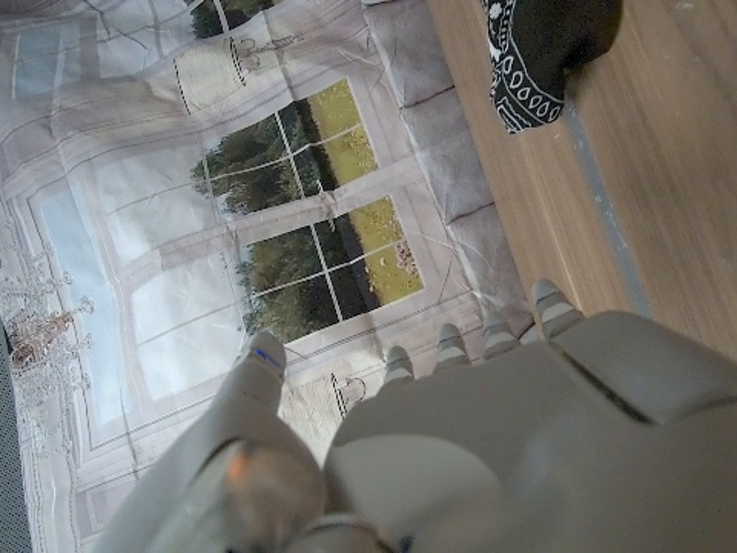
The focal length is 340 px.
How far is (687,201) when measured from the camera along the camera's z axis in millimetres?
156

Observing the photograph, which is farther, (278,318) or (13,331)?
(13,331)

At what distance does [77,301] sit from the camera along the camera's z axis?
58.4cm

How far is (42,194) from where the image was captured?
608mm

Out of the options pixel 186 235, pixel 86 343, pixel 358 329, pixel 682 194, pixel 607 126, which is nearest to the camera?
pixel 682 194

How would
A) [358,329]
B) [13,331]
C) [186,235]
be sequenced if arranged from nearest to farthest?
[358,329] → [186,235] → [13,331]

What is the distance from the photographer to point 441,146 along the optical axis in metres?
0.52

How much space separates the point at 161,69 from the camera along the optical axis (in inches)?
25.50

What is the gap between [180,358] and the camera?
19.54 inches

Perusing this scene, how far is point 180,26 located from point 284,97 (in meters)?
0.27

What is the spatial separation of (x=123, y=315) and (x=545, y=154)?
595 millimetres

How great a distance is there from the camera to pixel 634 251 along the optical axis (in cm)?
20.7

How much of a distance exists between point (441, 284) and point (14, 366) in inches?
28.74

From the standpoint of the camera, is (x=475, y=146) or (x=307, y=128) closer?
(x=475, y=146)

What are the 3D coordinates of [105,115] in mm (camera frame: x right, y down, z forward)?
(-432, -244, 615)

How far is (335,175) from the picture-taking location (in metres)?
0.55

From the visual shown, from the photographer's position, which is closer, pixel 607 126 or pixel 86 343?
pixel 607 126

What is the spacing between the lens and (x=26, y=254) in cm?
61.8

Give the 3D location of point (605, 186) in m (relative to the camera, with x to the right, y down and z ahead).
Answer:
(0.161, -0.056, 0.218)

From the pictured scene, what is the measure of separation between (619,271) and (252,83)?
597 mm

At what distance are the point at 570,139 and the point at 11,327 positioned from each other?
0.86 meters

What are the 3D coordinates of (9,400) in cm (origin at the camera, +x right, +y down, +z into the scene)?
(-59.2, 19.0, 62.1)

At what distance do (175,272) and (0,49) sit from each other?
57.1 centimetres
